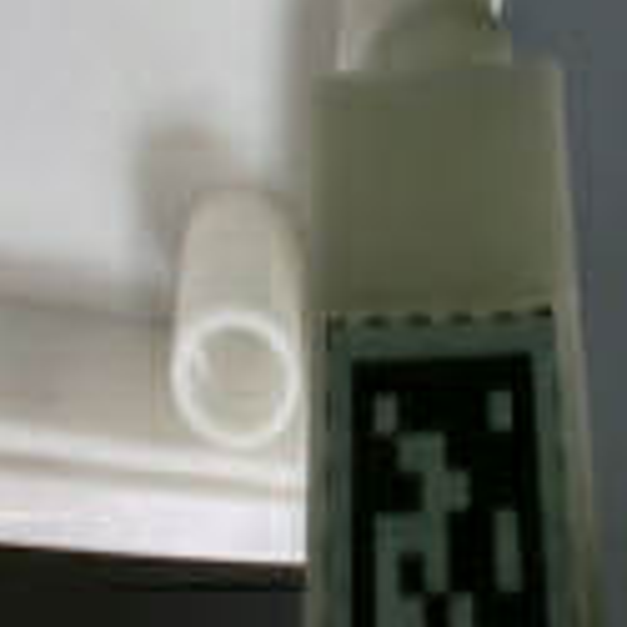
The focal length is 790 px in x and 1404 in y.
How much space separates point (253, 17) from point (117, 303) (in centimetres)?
6.6

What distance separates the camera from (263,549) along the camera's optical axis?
23.9cm

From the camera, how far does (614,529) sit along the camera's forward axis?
292 mm

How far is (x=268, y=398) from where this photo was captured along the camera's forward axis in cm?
21.2

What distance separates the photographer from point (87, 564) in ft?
0.97

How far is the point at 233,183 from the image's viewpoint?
8.35 inches

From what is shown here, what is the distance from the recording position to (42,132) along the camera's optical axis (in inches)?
8.13

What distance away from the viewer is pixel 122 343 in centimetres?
22.6

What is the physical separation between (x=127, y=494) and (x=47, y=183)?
5.1 cm

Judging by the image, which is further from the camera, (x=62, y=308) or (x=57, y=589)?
(x=57, y=589)

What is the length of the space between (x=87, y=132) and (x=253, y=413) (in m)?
0.06

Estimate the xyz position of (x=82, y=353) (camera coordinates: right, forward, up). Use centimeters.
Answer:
(-6.2, 22.3, -0.6)

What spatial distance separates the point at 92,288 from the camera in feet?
0.74

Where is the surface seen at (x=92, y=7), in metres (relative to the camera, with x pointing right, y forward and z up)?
(-0.051, 0.193, 0.040)

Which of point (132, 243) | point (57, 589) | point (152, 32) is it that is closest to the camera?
point (152, 32)

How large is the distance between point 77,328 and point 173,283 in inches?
1.04

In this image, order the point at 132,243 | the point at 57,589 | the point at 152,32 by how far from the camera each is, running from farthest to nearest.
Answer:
1. the point at 57,589
2. the point at 132,243
3. the point at 152,32

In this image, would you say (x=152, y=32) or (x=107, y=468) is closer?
(x=152, y=32)

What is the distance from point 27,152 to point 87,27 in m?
0.03

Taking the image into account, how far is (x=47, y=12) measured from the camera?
0.19 m

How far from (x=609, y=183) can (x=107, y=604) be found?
0.662 feet

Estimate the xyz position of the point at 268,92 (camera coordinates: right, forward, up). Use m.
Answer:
(-0.011, 0.200, 0.031)

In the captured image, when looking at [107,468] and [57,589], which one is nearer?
[107,468]
